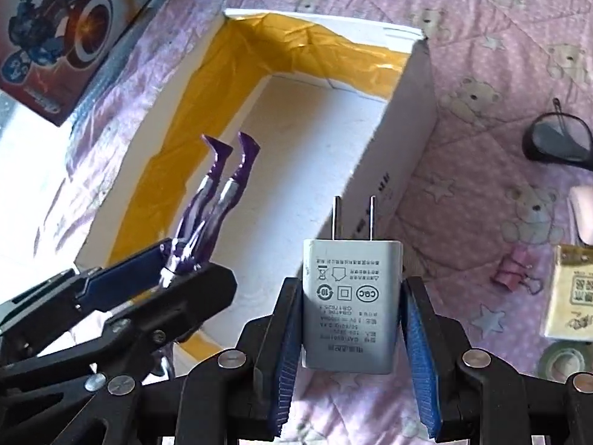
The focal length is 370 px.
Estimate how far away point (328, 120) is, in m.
0.405
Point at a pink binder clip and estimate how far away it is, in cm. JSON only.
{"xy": [517, 268], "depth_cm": 28.9}
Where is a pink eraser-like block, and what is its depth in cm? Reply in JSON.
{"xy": [589, 214], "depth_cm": 25.1}
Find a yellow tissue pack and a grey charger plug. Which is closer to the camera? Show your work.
Yellow tissue pack: at (581, 298), depth ≈ 24.0 cm
Grey charger plug: at (350, 305), depth ≈ 10.7 cm
Compare the depths: 10.7 < 24.0
Answer: grey charger plug
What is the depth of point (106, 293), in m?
0.140
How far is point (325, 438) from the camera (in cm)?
27.8
